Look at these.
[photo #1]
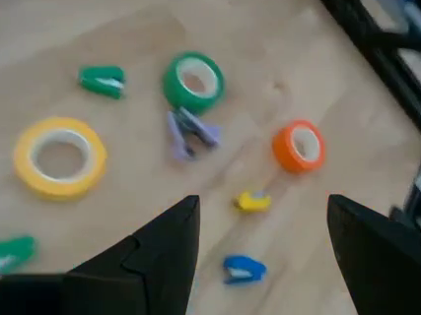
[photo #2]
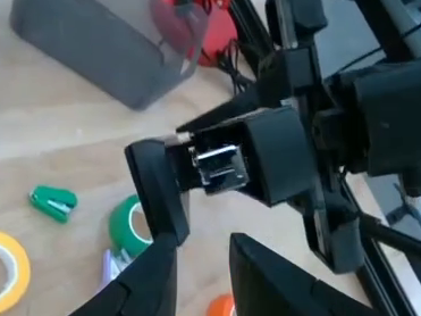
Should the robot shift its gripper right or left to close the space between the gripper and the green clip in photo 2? Left
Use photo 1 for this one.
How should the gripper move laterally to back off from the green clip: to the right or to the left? Right
